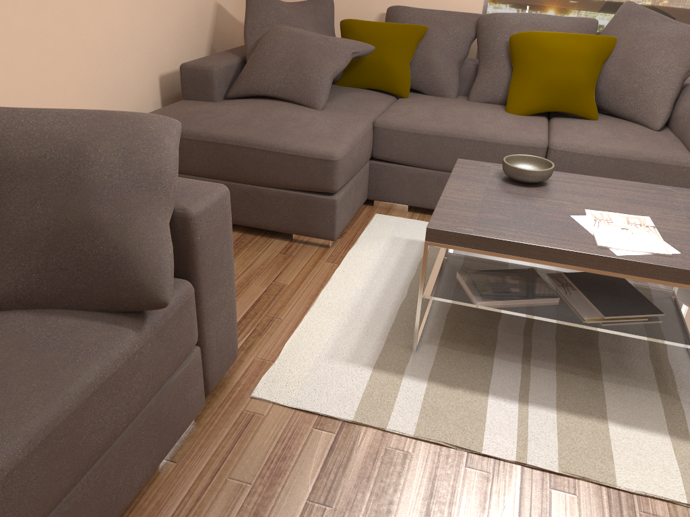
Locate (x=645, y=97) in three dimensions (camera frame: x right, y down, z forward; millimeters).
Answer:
(1740, -933, 3456)

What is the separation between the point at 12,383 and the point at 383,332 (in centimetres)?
151

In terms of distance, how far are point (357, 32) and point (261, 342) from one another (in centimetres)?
254

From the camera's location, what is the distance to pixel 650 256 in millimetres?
2027

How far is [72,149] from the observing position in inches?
63.6

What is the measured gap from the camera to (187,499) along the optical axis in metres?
1.74

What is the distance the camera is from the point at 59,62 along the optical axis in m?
3.05

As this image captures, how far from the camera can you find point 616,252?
2043 millimetres

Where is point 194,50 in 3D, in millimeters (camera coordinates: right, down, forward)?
(-1070, -1477, 4246)

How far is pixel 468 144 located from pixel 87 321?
242cm

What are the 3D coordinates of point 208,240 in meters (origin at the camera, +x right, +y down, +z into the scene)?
(-0.42, -0.05, 1.83)

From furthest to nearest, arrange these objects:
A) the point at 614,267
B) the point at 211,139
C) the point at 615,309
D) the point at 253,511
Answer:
1. the point at 211,139
2. the point at 615,309
3. the point at 614,267
4. the point at 253,511

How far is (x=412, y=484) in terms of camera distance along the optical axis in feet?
6.00

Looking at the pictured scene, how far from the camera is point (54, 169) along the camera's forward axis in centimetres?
158

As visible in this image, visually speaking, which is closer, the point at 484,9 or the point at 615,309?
the point at 615,309

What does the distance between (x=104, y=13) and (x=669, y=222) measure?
3.02m

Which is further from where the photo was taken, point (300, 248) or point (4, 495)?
point (300, 248)

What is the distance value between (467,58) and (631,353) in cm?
264

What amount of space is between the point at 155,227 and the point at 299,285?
1281 mm

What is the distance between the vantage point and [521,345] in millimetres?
2490

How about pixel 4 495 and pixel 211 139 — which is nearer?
pixel 4 495

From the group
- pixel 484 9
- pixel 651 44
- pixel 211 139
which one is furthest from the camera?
pixel 484 9

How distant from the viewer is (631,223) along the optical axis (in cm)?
225
